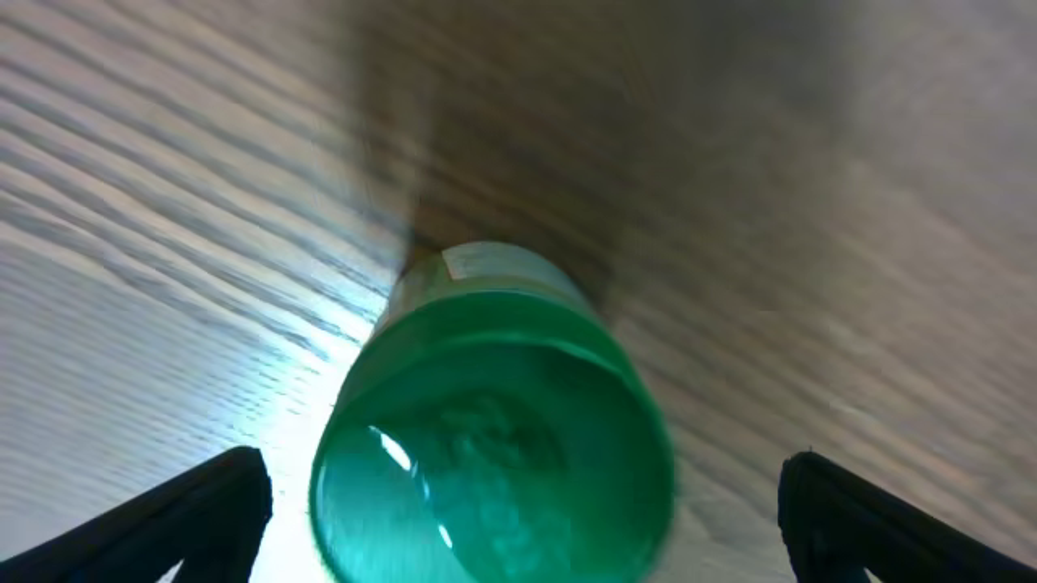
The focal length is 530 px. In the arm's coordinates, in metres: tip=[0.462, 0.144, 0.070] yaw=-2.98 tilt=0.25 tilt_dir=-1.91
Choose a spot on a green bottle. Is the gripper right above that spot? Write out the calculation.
Green bottle: pixel (493, 446)
Going straight down, the gripper lands at: (516, 478)
Error right in the image ≈ -0.004 m
Error up in the image ≈ 0.009 m
Image right, in the arm's axes = (cos(yaw), sin(yaw)) = (cos(-2.98), sin(-2.98)) = (-0.987, -0.161)
Image up, in the arm's axes = (-sin(yaw), cos(yaw)) = (0.161, -0.987)
Move = error right × image right + error up × image up = -0.004 × (-0.987, -0.161) + 0.009 × (0.161, -0.987) = (0.005, -0.008) m
Goal = tip + move = (0.462, 0.144) + (0.005, -0.008) = (0.467, 0.136) m
Length of the move = √(0.005² + (-0.008)²) = 0.009 m
Lined up (within 0.02 m)? 0.009 < 0.02, so yes
